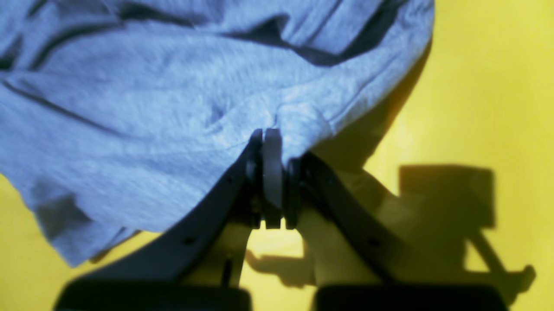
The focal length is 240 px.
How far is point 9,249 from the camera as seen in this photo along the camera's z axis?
0.803ft

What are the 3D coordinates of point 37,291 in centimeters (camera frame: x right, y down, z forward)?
(-24.0, 13.6, 23.2)

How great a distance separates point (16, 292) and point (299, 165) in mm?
346

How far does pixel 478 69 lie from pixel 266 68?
124 millimetres

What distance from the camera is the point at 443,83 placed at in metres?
0.142

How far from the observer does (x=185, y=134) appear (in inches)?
6.29

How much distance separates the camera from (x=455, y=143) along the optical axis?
5.49 inches

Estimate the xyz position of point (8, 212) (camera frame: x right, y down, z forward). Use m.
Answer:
(-0.286, 0.061, 0.246)

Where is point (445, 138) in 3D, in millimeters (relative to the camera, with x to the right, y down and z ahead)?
(100, -11, 141)

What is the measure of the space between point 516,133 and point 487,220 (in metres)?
0.052

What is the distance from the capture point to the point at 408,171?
14.6 cm

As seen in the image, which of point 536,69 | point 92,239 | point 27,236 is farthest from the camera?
point 27,236

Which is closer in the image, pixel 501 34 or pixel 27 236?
pixel 501 34

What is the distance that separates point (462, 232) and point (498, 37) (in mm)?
115

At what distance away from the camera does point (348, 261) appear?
0.203ft

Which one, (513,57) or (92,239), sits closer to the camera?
(513,57)

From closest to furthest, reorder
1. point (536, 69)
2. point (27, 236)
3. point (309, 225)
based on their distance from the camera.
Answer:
point (309, 225), point (536, 69), point (27, 236)

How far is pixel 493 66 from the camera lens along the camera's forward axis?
0.445 feet

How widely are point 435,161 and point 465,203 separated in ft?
0.094

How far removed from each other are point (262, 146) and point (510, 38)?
0.518ft

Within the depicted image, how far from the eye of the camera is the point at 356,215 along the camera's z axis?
0.069 meters

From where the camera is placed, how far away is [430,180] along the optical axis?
0.142 m

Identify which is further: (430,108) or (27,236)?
(27,236)
